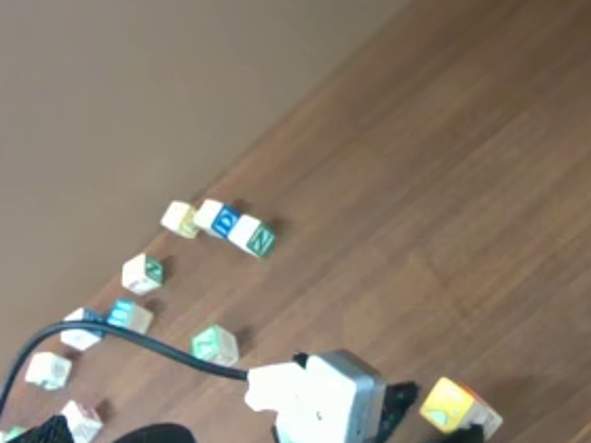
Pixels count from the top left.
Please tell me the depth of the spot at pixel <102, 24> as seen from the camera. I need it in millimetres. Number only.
697
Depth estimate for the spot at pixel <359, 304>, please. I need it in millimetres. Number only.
616
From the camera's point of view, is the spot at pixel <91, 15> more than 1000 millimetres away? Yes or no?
no
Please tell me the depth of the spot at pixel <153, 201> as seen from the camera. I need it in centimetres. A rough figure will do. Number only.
83
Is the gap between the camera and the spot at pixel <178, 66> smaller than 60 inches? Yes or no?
yes
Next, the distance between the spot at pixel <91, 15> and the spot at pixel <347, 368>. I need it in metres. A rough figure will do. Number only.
0.48
